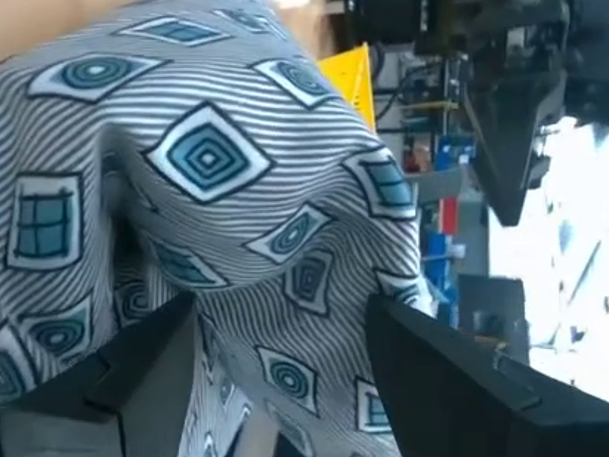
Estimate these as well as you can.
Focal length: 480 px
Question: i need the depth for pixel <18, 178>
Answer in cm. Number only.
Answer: 8.8

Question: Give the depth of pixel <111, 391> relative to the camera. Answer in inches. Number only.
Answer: 2.3

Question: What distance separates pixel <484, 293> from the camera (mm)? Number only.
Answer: 3288

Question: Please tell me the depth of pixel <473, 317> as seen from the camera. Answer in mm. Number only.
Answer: 3217

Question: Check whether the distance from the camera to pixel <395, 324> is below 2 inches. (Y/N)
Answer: N

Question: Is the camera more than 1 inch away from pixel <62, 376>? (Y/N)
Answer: Y

